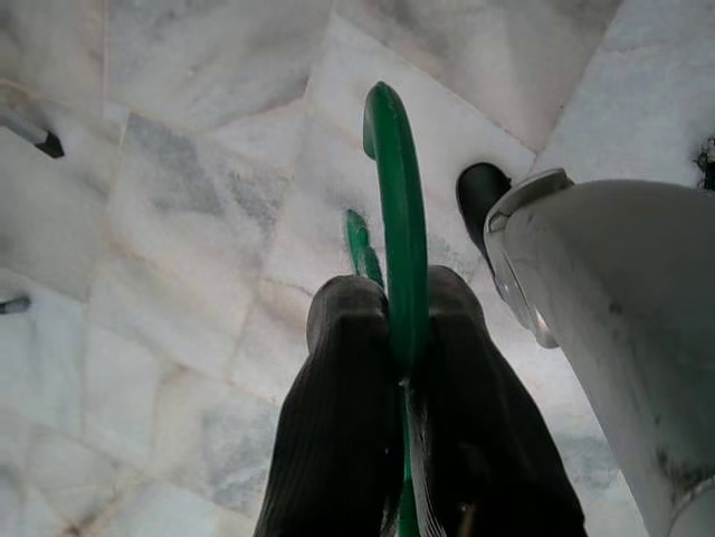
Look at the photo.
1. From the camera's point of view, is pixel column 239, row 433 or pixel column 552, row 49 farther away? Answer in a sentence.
Pixel column 239, row 433 is farther.
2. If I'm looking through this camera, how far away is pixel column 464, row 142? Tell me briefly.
57.6 cm, roughly.
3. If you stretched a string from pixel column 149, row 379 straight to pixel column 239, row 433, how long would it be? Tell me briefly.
~18.6 cm
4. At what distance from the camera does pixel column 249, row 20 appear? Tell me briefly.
59.4 cm or so.
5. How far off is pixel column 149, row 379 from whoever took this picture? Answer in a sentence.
Its depth is about 79.1 cm.
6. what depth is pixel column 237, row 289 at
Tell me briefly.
About 70.0 cm from the camera.
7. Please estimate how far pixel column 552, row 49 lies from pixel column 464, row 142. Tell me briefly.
Roughly 14.5 cm in a straight line.
